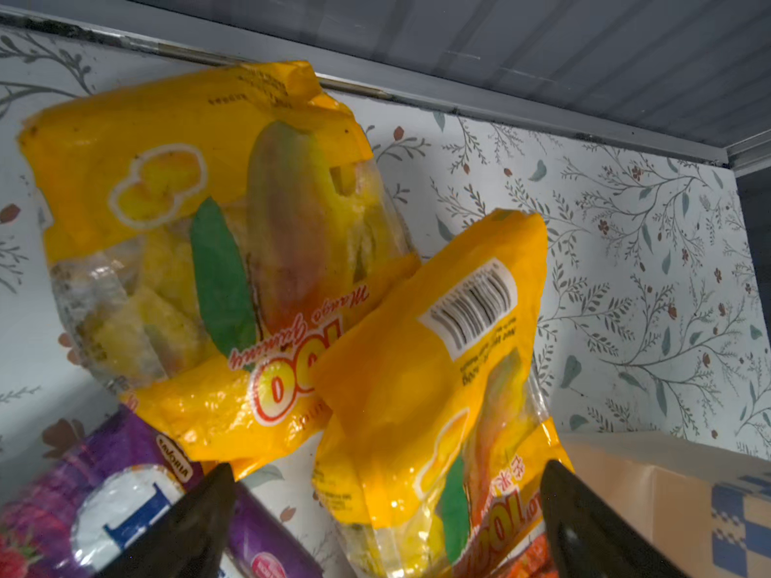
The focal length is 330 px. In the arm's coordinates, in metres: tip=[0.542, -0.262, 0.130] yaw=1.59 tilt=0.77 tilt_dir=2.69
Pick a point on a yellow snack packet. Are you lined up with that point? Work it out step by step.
Yellow snack packet: at (225, 238)
Where the gripper would land if lowered vertically: (366, 469)
Gap right in the picture ~ -0.048 m
Gap up in the picture ~ 0.076 m
Picture right, in the arm's axes = (cos(yaw), sin(yaw)) = (cos(1.59), sin(1.59)) = (-0.019, 1.000)
Picture up, in the arm's axes = (-sin(yaw), cos(yaw)) = (-1.000, -0.019)
Move = gap right * picture right + gap up * picture up = -0.048 * (-0.019, 1.000) + 0.076 * (-1.000, -0.019) = (-0.075, -0.049) m
New position = tip + move = (0.542, -0.262) + (-0.075, -0.049) = (0.467, -0.311) m
Distance to move = sqrt((-0.075)**2 + (-0.049)**2) = 0.090 m
Lined up (within 0.02 m)? 0.090 >= 0.02, so no
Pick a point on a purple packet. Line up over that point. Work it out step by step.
Purple packet: at (56, 533)
Where the gripper would land if lowered vertically: (366, 469)
Gap right in the picture ~ -0.097 m
Gap up in the picture ~ -0.025 m
Picture right, in the arm's axes = (cos(yaw), sin(yaw)) = (cos(1.59), sin(1.59)) = (-0.019, 1.000)
Picture up, in the arm's axes = (-sin(yaw), cos(yaw)) = (-1.000, -0.019)
Move = gap right * picture right + gap up * picture up = -0.097 * (-0.019, 1.000) + (-0.025) * (-1.000, -0.019) = (0.027, -0.097) m
New position = tip + move = (0.542, -0.262) + (0.027, -0.097) = (0.569, -0.359) m
Distance to move = sqrt(0.027**2 + (-0.097)**2) = 0.101 m
Lined up before moving (within 0.02 m)? 0.101 >= 0.02, so no
